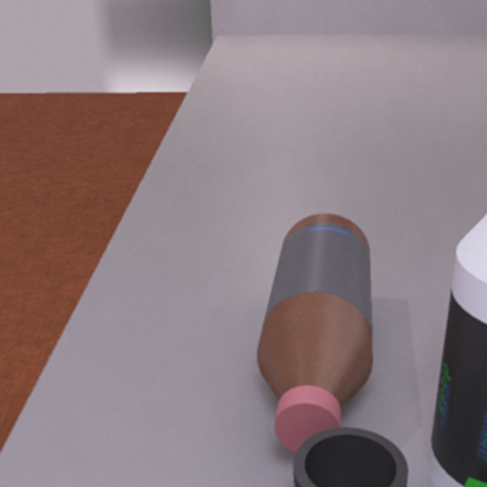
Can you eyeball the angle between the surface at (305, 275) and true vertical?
75 degrees
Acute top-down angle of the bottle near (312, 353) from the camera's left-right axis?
81 degrees
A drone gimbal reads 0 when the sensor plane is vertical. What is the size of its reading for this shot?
25 degrees
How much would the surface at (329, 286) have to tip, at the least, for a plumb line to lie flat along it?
79 degrees
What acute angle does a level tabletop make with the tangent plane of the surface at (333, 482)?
75 degrees
